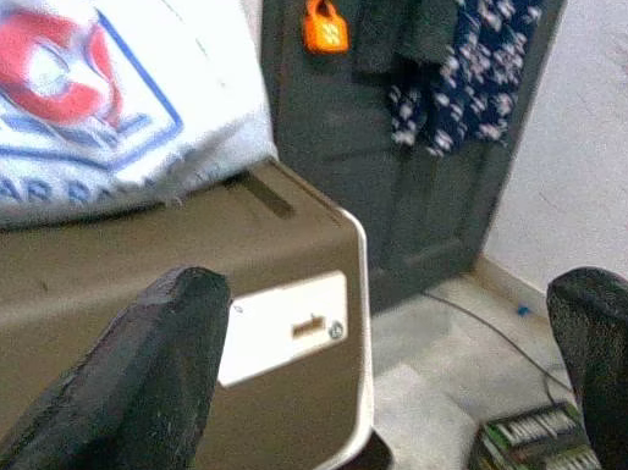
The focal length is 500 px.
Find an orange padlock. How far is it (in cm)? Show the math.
Pixel: (325, 36)
Endpoints: (304, 23), (346, 23)
Size in pixels = 346 - 304 = 42 px
Physical size ≈ 6.5 cm
Distance = focal length × physical size / size in pixels = 500 × 6.5 / 42 = 77.4 cm
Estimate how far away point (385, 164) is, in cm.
105.1
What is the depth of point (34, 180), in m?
0.294
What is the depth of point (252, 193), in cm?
40.9
